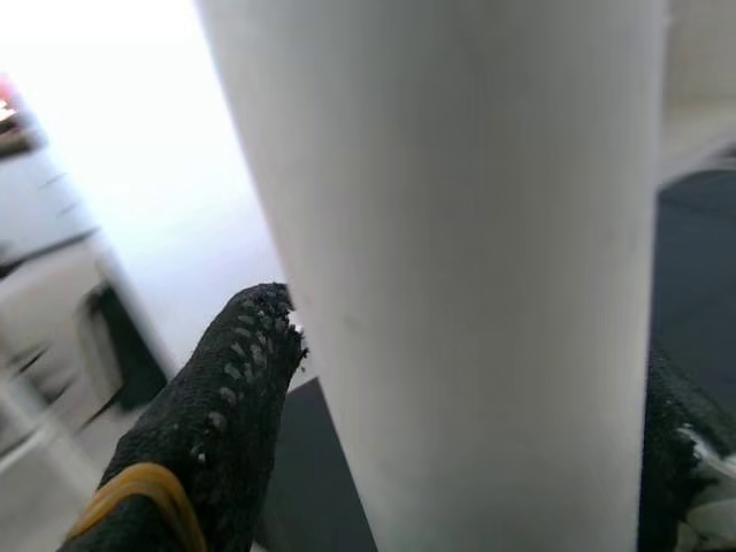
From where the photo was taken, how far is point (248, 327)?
2.92 inches

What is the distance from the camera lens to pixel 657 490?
59mm

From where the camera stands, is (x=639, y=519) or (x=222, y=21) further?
(x=639, y=519)

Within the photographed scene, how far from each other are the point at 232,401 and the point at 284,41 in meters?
0.044

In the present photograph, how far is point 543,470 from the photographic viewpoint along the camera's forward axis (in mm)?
52

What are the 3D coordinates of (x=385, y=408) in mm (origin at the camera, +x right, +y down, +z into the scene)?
(2, 15, 53)

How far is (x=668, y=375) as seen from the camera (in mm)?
66

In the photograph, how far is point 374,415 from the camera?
5.4 centimetres

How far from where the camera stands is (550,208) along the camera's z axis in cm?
4.0

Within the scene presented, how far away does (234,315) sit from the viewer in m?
0.078

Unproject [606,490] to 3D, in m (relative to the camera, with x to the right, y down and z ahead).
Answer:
(0.030, 0.026, 0.057)

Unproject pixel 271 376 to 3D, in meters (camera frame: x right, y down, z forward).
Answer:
(-0.014, 0.015, 0.070)

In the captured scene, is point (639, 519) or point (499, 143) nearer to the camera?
point (499, 143)

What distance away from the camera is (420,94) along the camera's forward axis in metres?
0.036

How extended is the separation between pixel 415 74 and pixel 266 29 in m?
0.013

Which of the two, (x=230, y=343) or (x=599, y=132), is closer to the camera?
(x=599, y=132)

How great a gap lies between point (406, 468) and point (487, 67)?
0.149ft

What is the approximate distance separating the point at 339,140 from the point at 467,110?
0.035 ft

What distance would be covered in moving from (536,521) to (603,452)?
0.037 ft

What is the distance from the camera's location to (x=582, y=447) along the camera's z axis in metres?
0.053

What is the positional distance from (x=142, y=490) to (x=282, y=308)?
0.123ft
